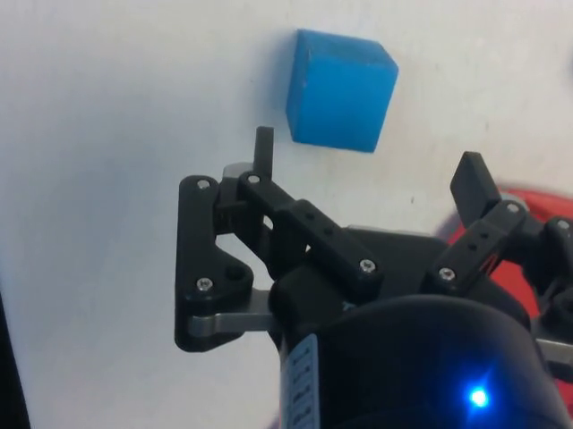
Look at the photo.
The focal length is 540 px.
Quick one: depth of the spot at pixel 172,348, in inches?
I'd say 17.7 inches.

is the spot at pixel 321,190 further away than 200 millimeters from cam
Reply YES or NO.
YES

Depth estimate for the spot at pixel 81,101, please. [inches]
Looks like 13.1 inches.

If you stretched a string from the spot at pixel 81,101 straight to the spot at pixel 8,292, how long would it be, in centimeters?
I get 16.6 centimeters.

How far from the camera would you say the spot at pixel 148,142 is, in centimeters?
The spot at pixel 148,142 sits about 34.9 centimeters away.

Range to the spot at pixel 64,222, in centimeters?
37.6 centimeters or so.

